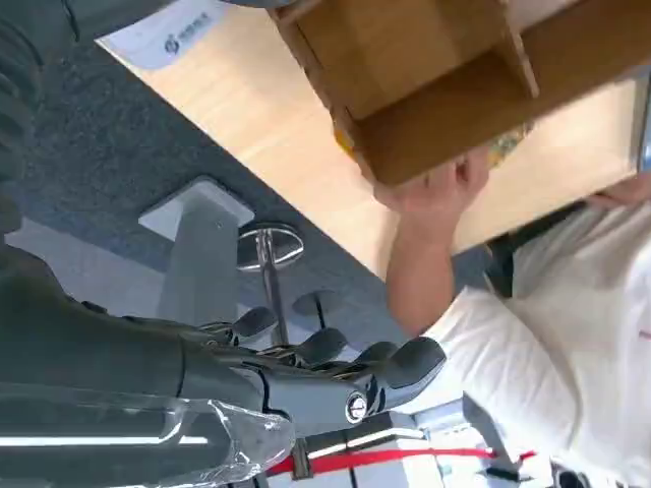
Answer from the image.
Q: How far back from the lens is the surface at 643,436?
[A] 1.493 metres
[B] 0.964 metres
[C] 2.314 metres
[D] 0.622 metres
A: D
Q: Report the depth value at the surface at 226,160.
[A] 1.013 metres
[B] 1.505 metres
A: B
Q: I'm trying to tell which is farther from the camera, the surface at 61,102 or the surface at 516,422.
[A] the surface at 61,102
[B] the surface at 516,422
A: A
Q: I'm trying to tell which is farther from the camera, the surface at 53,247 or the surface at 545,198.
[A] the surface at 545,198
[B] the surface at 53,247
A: B
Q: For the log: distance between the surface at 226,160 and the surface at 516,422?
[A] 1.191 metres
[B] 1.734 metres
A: A
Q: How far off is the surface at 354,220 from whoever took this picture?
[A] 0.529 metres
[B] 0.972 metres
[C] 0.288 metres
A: A
